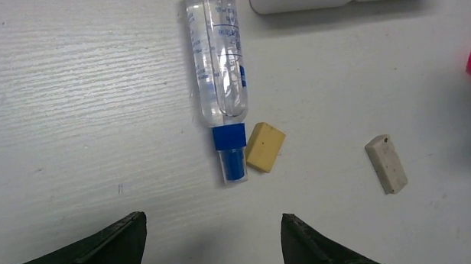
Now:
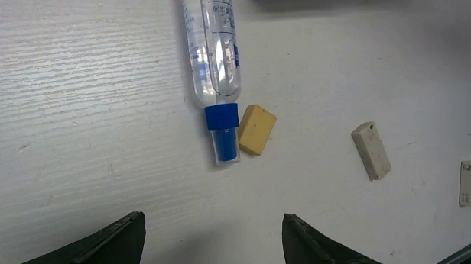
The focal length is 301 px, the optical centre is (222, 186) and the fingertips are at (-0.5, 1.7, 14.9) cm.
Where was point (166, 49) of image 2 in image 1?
[174, 71]
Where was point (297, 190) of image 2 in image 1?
[307, 205]
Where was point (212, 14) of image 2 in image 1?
[217, 37]
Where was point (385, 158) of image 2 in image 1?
[401, 171]
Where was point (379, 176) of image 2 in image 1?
[395, 190]
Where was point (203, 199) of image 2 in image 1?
[211, 217]
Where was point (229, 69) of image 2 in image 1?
[235, 90]
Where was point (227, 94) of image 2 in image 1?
[234, 115]
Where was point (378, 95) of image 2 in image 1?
[393, 107]
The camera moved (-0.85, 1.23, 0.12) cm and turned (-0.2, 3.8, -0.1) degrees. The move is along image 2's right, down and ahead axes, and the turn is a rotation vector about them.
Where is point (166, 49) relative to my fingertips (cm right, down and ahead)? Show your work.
In image 1: (174, 71)
Lens distortion: small
Corrected for the turn = (174, 71) rotated by (0.2, -3.8, 0.1) degrees = (153, 68)
Disparity in y = 68 - 49 = 19 px
Pixels from centre = 68 - 186 = -118 px
Depth = (focal length * move down - pixels from centre * move ahead) / disparity = (301 * 1.23 - (-118) * 0.12) / 19 = (370.23 - (-14.16)) / 19 = 384.39 / 19 = 20.2 cm
Right of the camera = (x - centre x) * depth / focal length = (166 - 222) * 20.2 / 301 = -3.8 cm
Down from the camera = (y - centre y) * depth / focal length = (49 - 186) * 20.2 / 301 = -9.2 cm
From the fingertips = (right, down, depth) - fingertips = (-3.8, -9.2, 20.2) - (-0.5, 1.7, 14.9) = (-3.3, -10.9, 5.3) cm
Would closing now pinch that exact spot? no
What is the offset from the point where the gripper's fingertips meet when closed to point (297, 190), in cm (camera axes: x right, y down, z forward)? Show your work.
In image 1: (307, 205)
Lens distortion: small
Corrected for the turn = (307, 205) rotated by (0.2, -3.8, 0.1) degrees = (286, 204)
Disparity in y = 204 - 190 = 14 px
Pixels from centre = 204 - 186 = 18 px
Depth = (focal length * move down - pixels from centre * move ahead) / disparity = (301 * 1.23 - 18 * 0.12) / 14 = (370.23 - 2.16) / 14 = 368.07 / 14 = 26.3 cm
Right of the camera = (x - centre x) * depth / focal length = (297 - 222) * 26.3 / 301 = 6.6 cm
Down from the camera = (y - centre y) * depth / focal length = (190 - 186) * 26.3 / 301 = 0.3 cm
From the fingertips = (right, down, depth) - fingertips = (6.6, 0.3, 26.3) - (-0.5, 1.7, 14.9) = (7.1, -1.4, 11.4) cm
Would closing now pinch that exact spot? no
